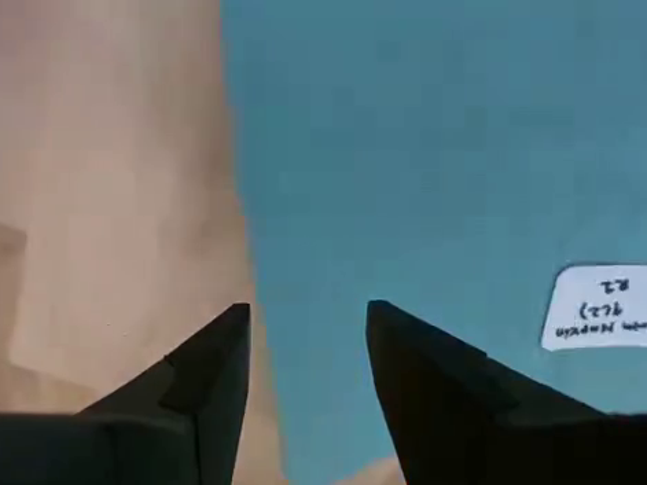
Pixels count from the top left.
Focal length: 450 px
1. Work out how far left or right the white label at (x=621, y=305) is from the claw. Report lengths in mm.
right: 113
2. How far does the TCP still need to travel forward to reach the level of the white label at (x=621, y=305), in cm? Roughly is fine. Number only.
4
